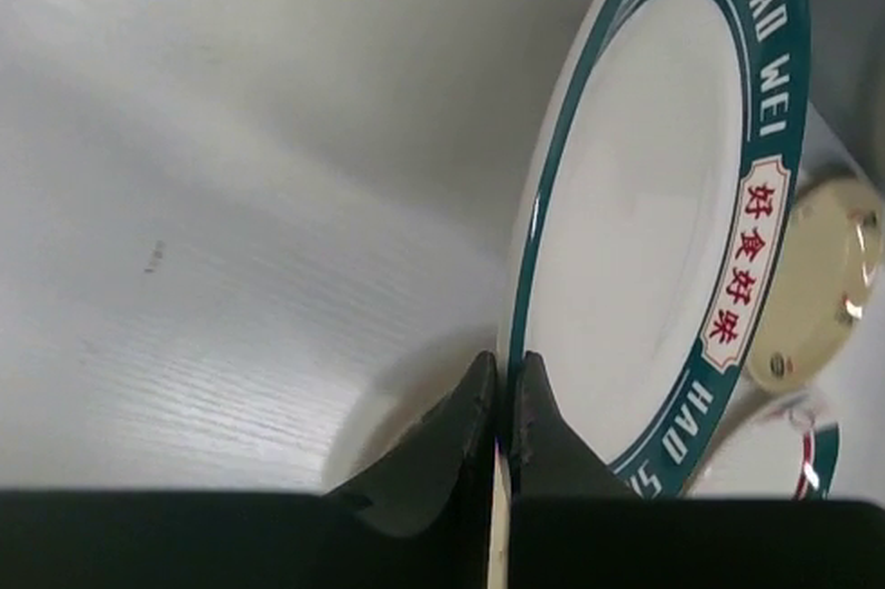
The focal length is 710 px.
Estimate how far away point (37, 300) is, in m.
0.219
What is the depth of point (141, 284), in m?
0.236
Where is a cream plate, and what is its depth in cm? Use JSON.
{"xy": [833, 253], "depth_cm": 49.8}
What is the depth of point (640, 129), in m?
0.211
